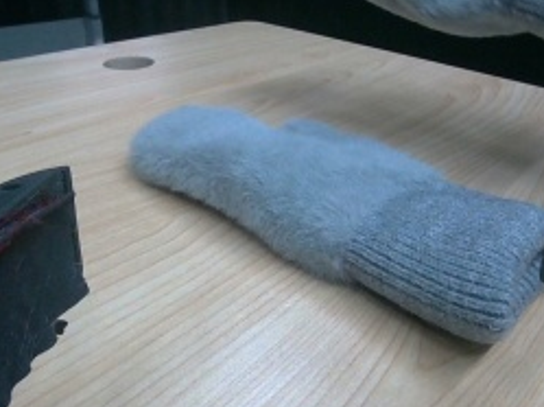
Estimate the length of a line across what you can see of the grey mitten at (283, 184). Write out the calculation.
Physical size ≈ 20.2 cm
Edges: (145, 128), (538, 288)
Size in pixels = √((538 - 145)² + (288 - 128)²) = 424 px
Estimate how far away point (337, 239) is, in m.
0.188
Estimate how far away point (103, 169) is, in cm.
27.7
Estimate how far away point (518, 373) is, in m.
0.157
